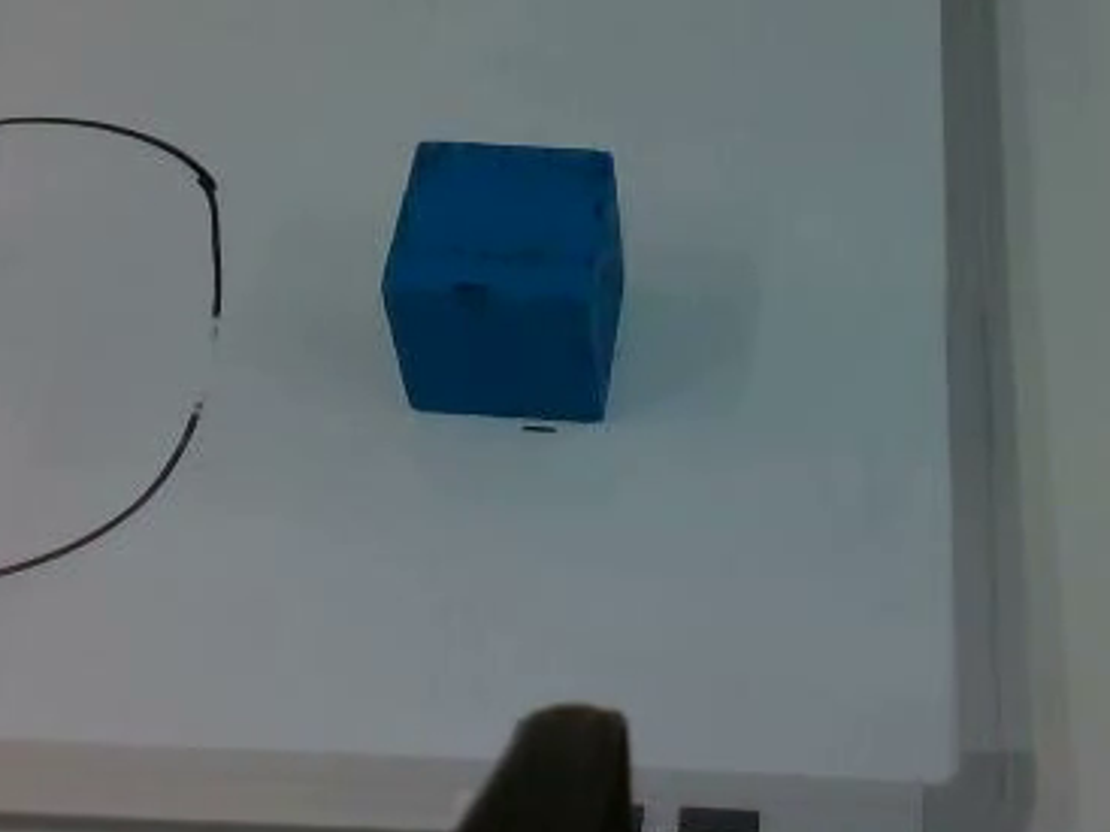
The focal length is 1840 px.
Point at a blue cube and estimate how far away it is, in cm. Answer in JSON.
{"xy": [506, 255], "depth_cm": 42.9}
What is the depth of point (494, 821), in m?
0.10
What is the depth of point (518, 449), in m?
0.46
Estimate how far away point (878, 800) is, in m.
0.40
